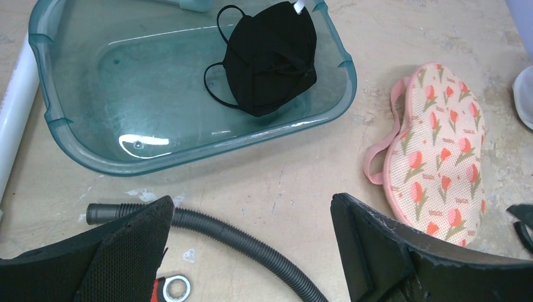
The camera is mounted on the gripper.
If the camera image were mistakenly flipped horizontally, would the black hose @ [191, 220] appear to the right or left of the gripper? Return JSON. Answer: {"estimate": "right"}
Relative to the tulip-print bag @ [430, 176], is steering to the left a move away from or toward it? Return JSON. Answer: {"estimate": "away from"}
Would the tulip-print bag @ [430, 176] sit on the right once the photo is rotated through 180 degrees? Return JSON. Answer: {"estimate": "no"}
